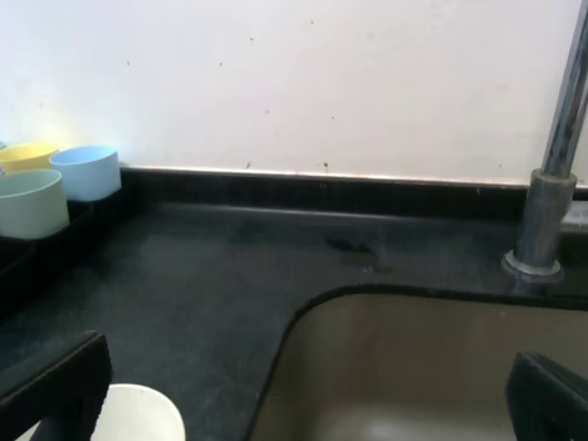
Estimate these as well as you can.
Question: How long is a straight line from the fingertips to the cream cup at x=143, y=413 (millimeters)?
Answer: 126

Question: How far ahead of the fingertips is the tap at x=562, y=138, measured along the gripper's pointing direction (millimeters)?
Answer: 278

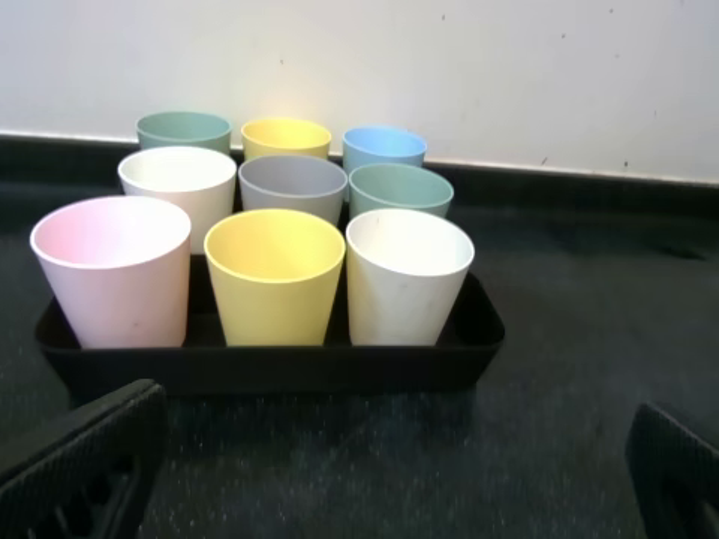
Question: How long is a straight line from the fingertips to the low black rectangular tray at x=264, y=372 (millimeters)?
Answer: 183

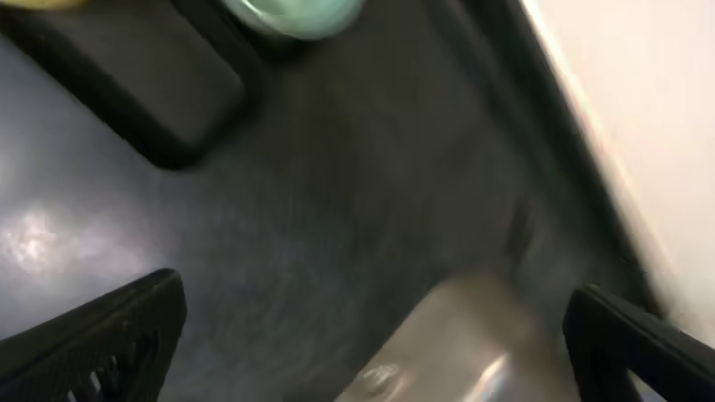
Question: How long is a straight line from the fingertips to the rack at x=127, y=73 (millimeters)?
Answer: 232

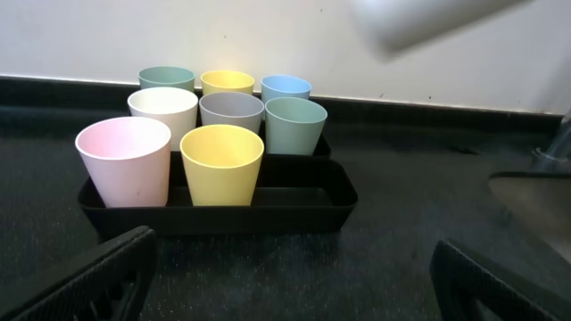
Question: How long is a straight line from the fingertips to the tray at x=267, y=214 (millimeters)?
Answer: 177

